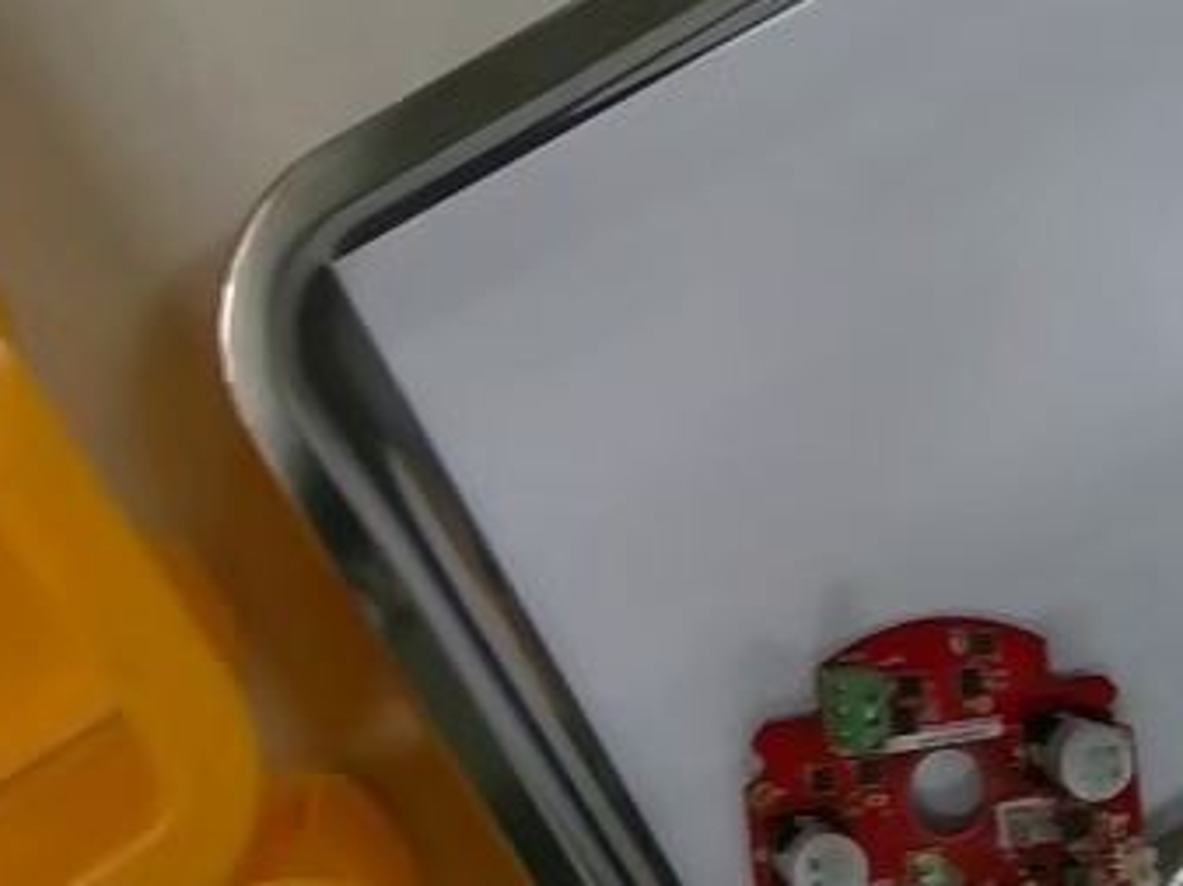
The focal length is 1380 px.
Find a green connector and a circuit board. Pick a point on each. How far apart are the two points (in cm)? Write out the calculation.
Green connector: pixel (852, 712), depth ≈ 29.4 cm
Circuit board: pixel (953, 751), depth ≈ 30.2 cm
Offset in the image plane ≈ 2.7 cm
Depth offset = 30.2 - 29.4 = 0.8 cm
Distance = √(offset in the image plane² + depth offset²) = √(2.7² + 0.8²) = 2.8 cm
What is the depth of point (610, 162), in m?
0.287
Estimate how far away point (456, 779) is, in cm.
28.9
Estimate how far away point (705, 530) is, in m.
0.295
